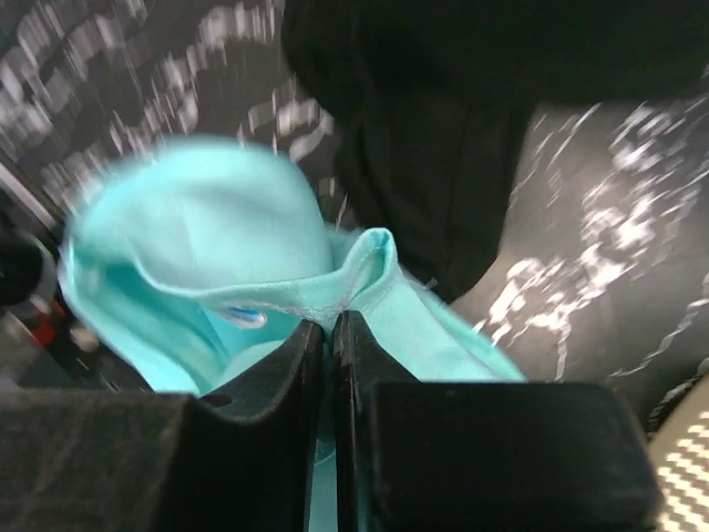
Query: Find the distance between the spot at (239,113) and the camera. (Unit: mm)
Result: 353 mm.
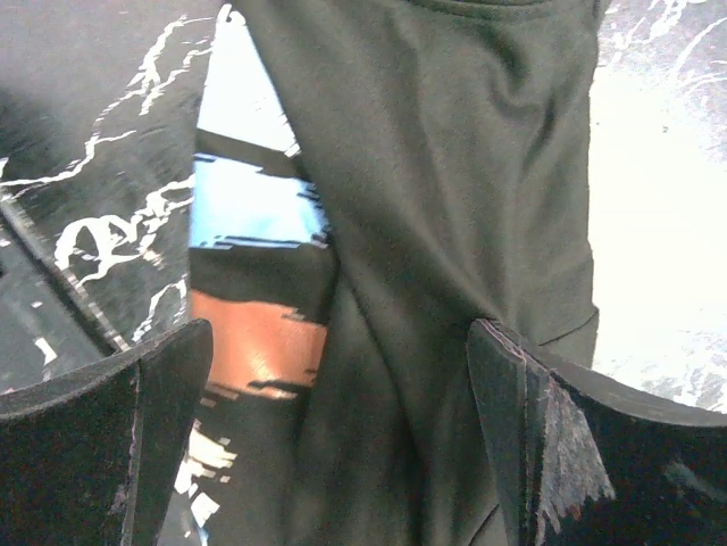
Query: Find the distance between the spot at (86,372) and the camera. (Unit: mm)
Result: 99 mm.
